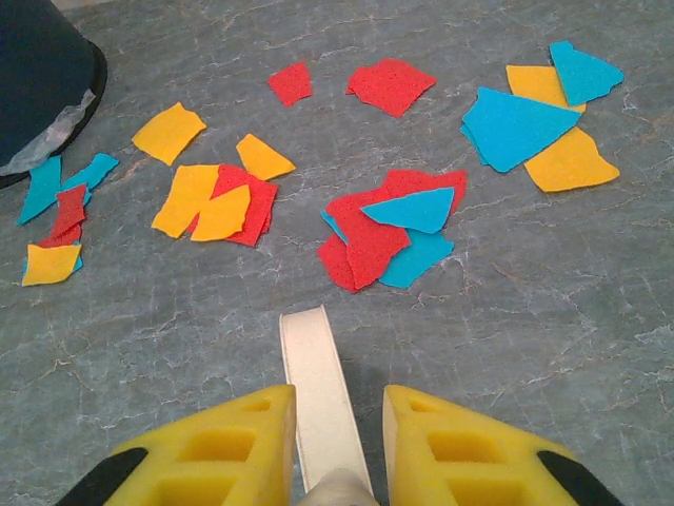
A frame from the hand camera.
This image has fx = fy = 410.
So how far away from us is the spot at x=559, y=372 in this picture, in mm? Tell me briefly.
The estimated depth of the spot at x=559, y=372 from the camera is 243mm.
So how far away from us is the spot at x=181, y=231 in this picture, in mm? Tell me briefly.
The estimated depth of the spot at x=181, y=231 from the camera is 349mm.
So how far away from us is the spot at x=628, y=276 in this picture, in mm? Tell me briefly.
The estimated depth of the spot at x=628, y=276 from the camera is 256mm.
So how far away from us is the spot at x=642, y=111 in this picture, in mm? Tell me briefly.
The estimated depth of the spot at x=642, y=111 from the camera is 300mm.
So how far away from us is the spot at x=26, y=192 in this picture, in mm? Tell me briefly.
The estimated depth of the spot at x=26, y=192 from the camera is 418mm.
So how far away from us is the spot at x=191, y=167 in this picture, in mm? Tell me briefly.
The estimated depth of the spot at x=191, y=167 from the camera is 378mm.
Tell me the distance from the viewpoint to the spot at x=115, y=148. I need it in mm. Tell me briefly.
From the viewpoint of this photo, the spot at x=115, y=148 is 415mm away.
